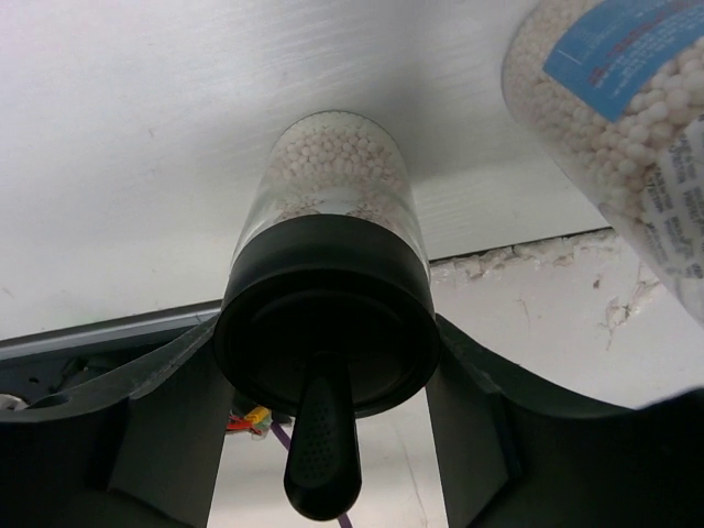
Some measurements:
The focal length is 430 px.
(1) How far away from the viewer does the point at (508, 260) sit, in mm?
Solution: 231 millimeters.
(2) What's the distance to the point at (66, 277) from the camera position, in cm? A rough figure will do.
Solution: Maybe 24 centimeters.
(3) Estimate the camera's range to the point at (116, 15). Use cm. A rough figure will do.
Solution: 16 centimeters from the camera.
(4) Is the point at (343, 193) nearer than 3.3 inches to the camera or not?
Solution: nope
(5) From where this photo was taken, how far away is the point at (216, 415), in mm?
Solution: Around 120 millimeters.
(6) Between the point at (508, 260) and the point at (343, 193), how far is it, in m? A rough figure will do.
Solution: The distance is about 0.14 meters.
